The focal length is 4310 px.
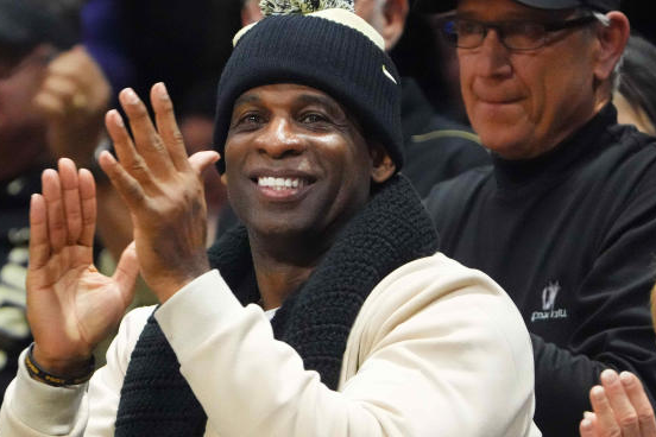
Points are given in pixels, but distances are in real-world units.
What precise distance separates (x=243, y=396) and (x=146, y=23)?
8.08 metres

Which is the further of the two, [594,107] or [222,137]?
[594,107]

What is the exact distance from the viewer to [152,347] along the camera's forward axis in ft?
19.9

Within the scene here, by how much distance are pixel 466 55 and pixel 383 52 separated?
147 centimetres

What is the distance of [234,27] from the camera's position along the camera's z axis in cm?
1312

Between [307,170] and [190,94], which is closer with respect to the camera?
[307,170]

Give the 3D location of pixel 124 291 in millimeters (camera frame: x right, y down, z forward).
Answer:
(-285, 102, 6023)

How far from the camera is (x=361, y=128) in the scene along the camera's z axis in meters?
6.09

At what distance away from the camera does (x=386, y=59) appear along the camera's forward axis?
244 inches

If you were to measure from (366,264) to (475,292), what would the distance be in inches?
6.4

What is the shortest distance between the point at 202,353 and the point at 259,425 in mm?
140

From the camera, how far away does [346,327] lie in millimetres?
5769

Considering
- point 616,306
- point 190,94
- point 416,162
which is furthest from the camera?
point 190,94

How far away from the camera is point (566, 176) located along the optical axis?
24.7 ft

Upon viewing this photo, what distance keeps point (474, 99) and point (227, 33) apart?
557cm

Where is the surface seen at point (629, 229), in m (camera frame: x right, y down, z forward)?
(0.51, 0.02, 7.25)

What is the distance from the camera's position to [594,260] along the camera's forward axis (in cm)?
728

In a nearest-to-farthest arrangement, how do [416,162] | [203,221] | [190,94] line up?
[203,221] → [416,162] → [190,94]

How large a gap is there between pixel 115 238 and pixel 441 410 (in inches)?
145

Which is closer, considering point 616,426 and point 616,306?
point 616,426

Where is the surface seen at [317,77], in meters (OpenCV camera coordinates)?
(-0.01, -0.19, 5.94)

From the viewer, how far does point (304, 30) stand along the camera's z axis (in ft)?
19.8

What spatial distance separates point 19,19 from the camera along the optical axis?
10233 mm
